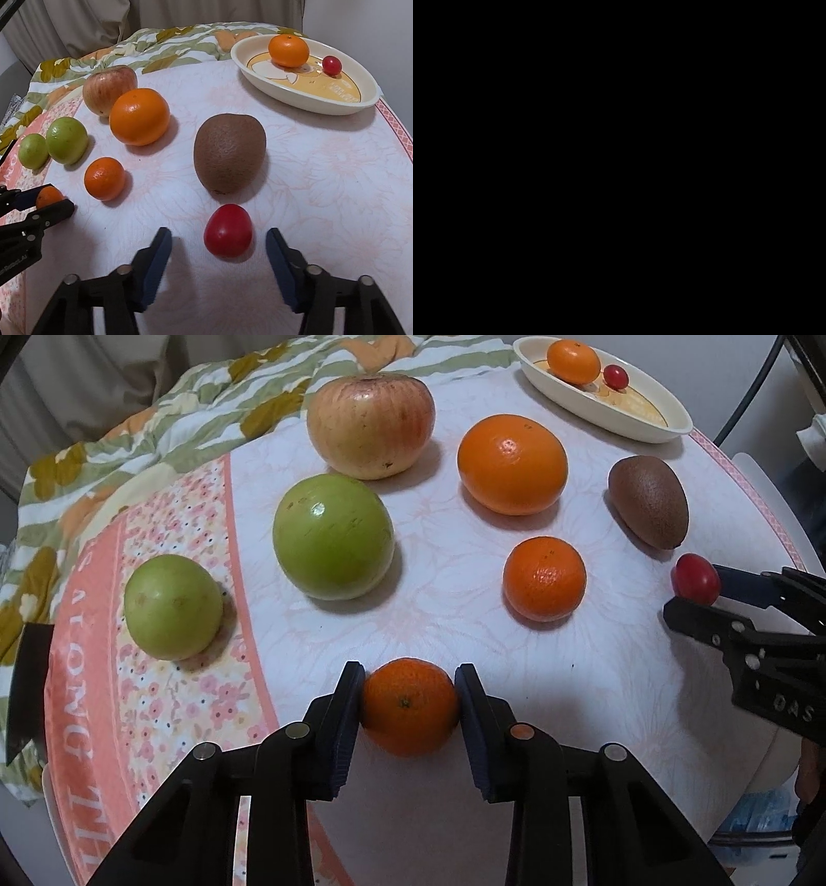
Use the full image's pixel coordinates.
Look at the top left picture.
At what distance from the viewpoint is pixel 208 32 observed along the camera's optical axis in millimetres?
811

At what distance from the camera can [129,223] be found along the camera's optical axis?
141 millimetres

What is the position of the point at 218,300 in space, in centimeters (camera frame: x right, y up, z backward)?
(0.7, -8.5, -10.1)

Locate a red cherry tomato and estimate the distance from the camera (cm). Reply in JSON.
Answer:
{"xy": [228, 231], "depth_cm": 10.6}

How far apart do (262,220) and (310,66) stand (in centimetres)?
24.8

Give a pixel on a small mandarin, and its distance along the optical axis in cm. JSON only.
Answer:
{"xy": [104, 179], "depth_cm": 13.5}

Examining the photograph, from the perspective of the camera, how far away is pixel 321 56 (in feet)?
0.785

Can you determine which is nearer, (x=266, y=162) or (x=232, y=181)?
(x=232, y=181)

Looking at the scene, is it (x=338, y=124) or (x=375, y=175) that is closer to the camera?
(x=375, y=175)

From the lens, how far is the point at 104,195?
0.138 metres

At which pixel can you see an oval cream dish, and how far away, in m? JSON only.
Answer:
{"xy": [308, 102], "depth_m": 0.154}

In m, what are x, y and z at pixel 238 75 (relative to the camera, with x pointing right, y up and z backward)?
(0.041, 0.124, -0.236)

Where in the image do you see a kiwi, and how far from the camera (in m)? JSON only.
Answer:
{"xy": [230, 154], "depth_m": 0.121}

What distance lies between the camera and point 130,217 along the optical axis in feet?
0.472

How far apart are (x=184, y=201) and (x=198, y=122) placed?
8.6 cm

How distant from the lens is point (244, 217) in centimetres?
11.2

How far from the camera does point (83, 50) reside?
0.983 m

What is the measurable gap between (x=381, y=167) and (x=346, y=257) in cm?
10.6

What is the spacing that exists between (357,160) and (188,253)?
17.3 centimetres

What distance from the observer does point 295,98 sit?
0.521ft

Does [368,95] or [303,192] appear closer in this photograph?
[303,192]
